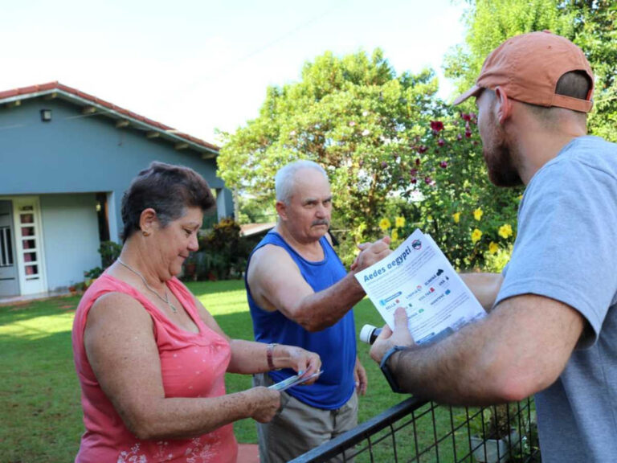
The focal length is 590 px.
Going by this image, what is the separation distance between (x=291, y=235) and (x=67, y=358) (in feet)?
20.3

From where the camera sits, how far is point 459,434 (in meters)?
4.77

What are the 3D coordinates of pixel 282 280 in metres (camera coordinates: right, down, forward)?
(-0.12, 0.23, 2.71)

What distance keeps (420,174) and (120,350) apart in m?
7.04

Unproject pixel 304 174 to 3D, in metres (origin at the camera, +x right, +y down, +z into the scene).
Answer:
(-0.02, -0.31, 3.16)

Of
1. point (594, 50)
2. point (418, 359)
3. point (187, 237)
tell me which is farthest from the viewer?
point (594, 50)

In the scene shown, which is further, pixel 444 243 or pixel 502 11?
pixel 502 11

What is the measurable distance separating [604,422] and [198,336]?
1476mm

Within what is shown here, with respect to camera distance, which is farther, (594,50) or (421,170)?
(594,50)

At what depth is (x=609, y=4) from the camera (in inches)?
514

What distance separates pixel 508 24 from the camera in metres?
12.7

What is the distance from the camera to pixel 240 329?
9.01 m

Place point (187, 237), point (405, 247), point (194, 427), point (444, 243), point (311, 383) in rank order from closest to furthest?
point (405, 247) < point (194, 427) < point (187, 237) < point (311, 383) < point (444, 243)

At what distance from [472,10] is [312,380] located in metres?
16.5

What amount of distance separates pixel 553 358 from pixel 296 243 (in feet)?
7.01

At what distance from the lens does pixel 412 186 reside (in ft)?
29.7

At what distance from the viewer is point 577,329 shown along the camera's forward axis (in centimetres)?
104

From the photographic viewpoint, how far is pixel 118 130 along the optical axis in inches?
703

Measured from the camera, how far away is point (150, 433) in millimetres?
1873

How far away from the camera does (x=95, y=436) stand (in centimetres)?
204

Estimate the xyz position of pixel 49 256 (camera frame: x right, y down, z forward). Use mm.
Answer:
(-7596, 742, 17406)

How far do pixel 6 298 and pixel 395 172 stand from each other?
1242cm

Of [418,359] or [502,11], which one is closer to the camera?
[418,359]
